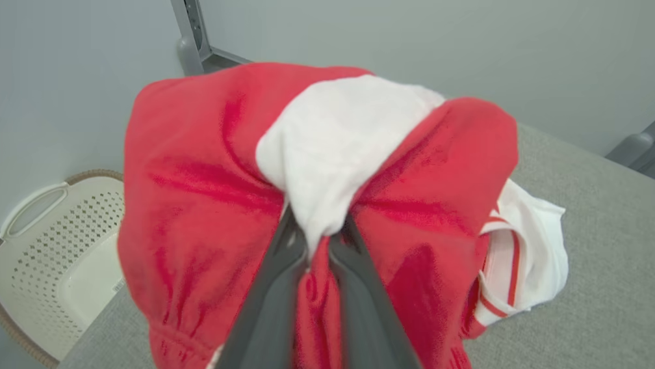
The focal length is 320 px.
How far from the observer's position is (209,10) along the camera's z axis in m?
0.77

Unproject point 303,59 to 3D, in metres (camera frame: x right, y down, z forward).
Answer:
(-0.055, -0.292, 0.747)

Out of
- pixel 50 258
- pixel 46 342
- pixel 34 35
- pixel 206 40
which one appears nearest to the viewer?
pixel 34 35

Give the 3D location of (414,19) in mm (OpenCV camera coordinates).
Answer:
(156, -296, 583)

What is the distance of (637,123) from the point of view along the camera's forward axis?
540mm

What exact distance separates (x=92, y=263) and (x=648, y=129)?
100.5 cm

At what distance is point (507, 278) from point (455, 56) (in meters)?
0.52

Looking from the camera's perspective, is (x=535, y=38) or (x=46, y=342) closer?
(x=46, y=342)

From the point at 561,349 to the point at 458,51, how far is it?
52.2 centimetres

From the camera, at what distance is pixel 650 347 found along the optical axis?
0.694 feet

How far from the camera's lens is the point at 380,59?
0.67m

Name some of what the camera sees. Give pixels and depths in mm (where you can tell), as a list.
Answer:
- white perforated laundry basket (55, 245): 499 mm
- garment (231, 180)

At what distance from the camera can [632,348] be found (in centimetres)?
21.1

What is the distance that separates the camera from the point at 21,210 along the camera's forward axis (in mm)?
435

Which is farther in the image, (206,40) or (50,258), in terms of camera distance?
(206,40)

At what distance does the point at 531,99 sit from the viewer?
0.59 metres

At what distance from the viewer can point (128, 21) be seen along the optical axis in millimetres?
462

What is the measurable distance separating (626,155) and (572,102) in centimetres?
14.0
